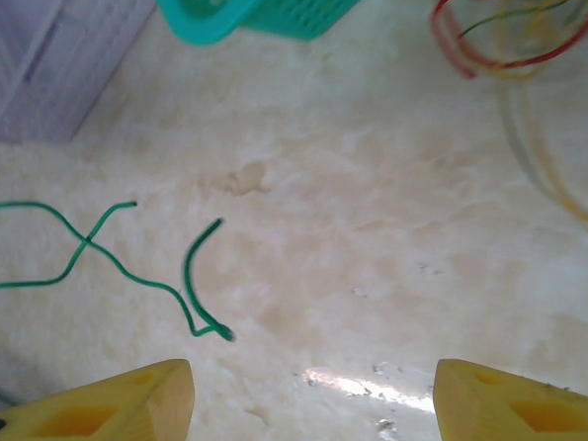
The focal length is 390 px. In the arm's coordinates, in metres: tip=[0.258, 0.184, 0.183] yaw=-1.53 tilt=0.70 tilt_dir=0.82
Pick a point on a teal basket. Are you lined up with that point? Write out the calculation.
Teal basket: at (252, 10)
Spot straight below the gripper: (453, 294)
Gap right in the picture ≈ -0.072 m
Gap up in the picture ≈ 0.146 m
Picture right, in the arm's axes = (cos(yaw), sin(yaw)) = (cos(-1.53), sin(-1.53)) = (0.041, -0.999)
Picture up, in the arm's axes = (-sin(yaw), cos(yaw)) = (0.999, 0.041)
Move = gap right × picture right + gap up × picture up = -0.072 × (0.041, -0.999) + 0.146 × (0.999, 0.041) = (0.143, 0.078) m
Goal = tip + move = (0.258, 0.184) + (0.143, 0.078) = (0.401, 0.262) m
Length of the move = √(0.143² + 0.078²) = 0.163 m
Lined up (within 0.02 m)? 0.163 ≥ 0.02, so no
